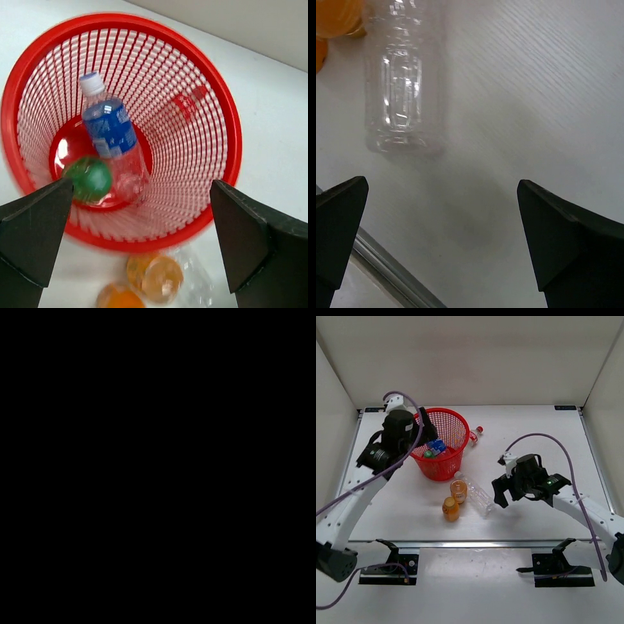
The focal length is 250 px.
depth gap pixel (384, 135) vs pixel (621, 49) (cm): 3.4
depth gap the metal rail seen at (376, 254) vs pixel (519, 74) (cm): 4.6
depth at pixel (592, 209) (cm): 23.7
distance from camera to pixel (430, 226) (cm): 25.9
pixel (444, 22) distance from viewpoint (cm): 22.6
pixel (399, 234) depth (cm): 26.4
